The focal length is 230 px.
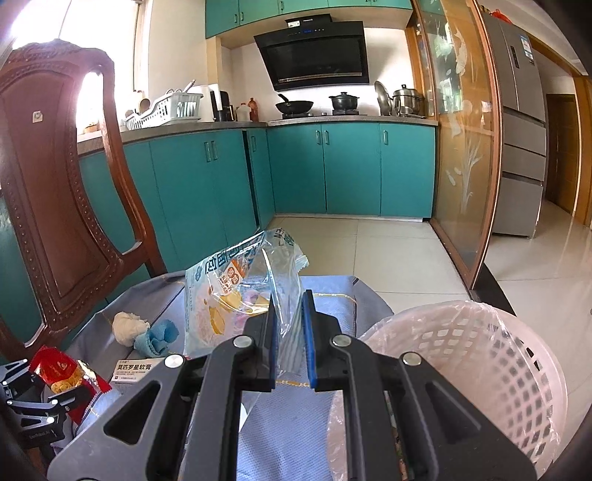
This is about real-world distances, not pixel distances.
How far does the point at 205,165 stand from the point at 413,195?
54.94 inches

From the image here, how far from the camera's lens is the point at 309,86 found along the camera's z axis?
5.642ft

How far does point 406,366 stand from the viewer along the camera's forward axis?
0.195 ft

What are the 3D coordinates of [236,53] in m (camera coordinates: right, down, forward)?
(-0.599, -1.950, 1.730)

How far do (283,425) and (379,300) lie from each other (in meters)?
0.298

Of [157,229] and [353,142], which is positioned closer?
[157,229]

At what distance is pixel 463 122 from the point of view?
0.844 m

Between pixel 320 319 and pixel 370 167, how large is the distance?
1.600 meters

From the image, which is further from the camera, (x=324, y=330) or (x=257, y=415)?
(x=257, y=415)

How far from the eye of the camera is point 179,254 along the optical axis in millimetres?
843

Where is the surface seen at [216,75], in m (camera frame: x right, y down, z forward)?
(-0.673, -1.435, 1.520)

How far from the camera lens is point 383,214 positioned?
1.620 metres

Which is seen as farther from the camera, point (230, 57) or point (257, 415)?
point (230, 57)

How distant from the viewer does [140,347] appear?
23.5cm

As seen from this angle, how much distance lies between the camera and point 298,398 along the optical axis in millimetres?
194

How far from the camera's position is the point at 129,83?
0.880 m

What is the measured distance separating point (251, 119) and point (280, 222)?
1.060m

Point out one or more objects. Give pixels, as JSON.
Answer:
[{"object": "clear plastic bag", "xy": [229, 292]}, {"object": "white bin", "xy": [518, 377]}]
